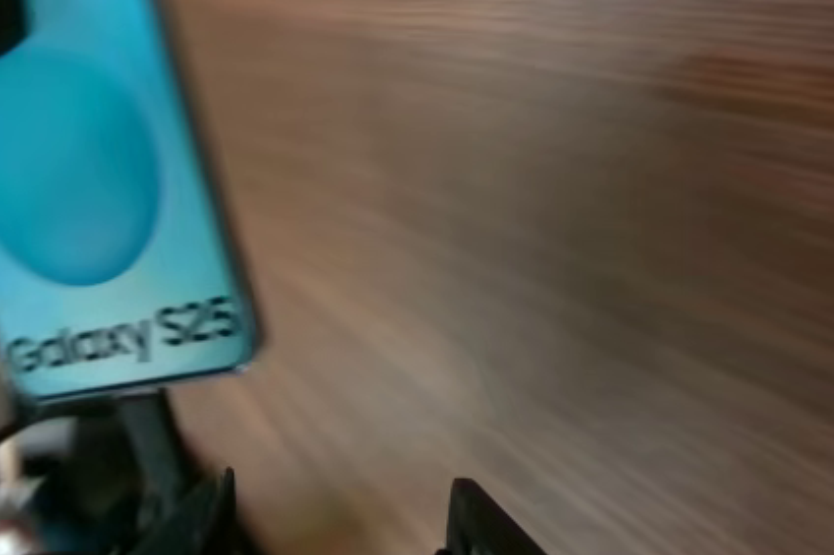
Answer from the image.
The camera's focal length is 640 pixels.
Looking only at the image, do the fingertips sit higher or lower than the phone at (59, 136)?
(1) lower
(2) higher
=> (1)
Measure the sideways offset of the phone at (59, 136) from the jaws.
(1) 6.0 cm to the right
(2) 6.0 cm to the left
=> (2)
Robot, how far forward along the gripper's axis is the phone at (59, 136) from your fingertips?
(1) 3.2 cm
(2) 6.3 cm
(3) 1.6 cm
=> (2)
